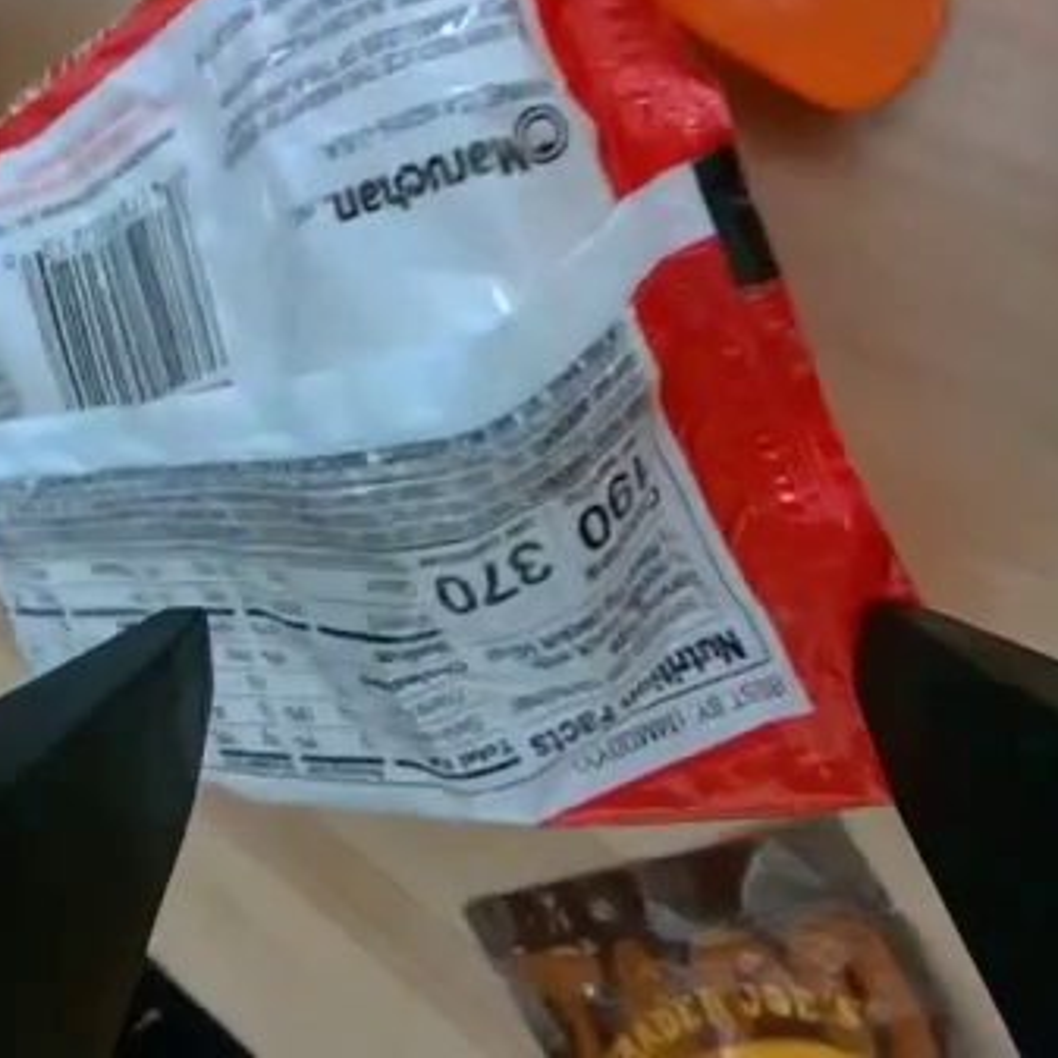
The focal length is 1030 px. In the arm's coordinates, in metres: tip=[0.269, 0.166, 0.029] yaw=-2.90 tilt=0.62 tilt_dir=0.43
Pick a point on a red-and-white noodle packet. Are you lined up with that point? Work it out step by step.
Red-and-white noodle packet: at (409, 434)
Going straight down, the gripper lands at: (560, 658)
Gap right in the image: about -0.013 m
Gap up in the image: about 0.025 m
Image right, in the arm's axes = (cos(yaw), sin(yaw)) = (cos(-2.90), sin(-2.90)) = (-0.971, -0.239)
Image up, in the arm's axes = (-sin(yaw), cos(yaw)) = (0.239, -0.971)
Move = gap right * image right + gap up * image up = -0.013 * (-0.971, -0.239) + 0.025 * (0.239, -0.971) = (0.019, -0.021) m
Goal = tip + move = (0.269, 0.166) + (0.019, -0.021) = (0.288, 0.145) m
Distance to move = sqrt(0.019^2 + (-0.021)^2) = 0.028 m
Lined up (within 0.02 m)? 0.028 >= 0.02, so no
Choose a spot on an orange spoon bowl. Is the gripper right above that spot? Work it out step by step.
Orange spoon bowl: at (798, 7)
Going straight down, the gripper lands at: (560, 658)
Gap right in the image: about 0.005 m
Gap up in the image: about 0.062 m
Image right, in the arm's axes = (cos(yaw), sin(yaw)) = (cos(-2.90), sin(-2.90)) = (-0.971, -0.239)
Image up, in the arm's axes = (-sin(yaw), cos(yaw)) = (0.239, -0.971)
Move = gap right * image right + gap up * image up = 0.005 * (-0.971, -0.239) + 0.062 * (0.239, -0.971) = (0.010, -0.061) m
Goal = tip + move = (0.269, 0.166) + (0.010, -0.061) = (0.279, 0.105) m
Distance to move = sqrt(0.010^2 + (-0.061)^2) = 0.062 m
Lined up (within 0.02 m)? 0.062 >= 0.02, so no
